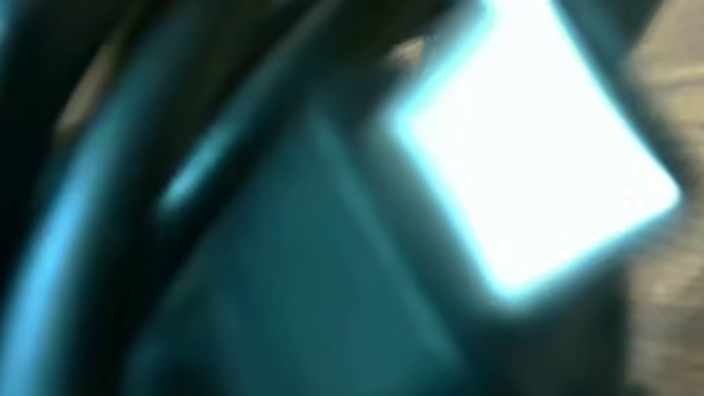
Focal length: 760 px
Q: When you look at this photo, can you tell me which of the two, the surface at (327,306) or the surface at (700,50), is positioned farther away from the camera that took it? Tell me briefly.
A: The surface at (700,50) is more distant.
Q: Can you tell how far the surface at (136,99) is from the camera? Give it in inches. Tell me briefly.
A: Depth: 2.6 inches.
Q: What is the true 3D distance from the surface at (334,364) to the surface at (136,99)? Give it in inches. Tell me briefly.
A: ~1.1 inches
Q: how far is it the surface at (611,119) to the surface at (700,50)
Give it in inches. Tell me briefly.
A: My estimate is 6.9 inches.
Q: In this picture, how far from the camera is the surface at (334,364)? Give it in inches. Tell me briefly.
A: Close to 2.5 inches.
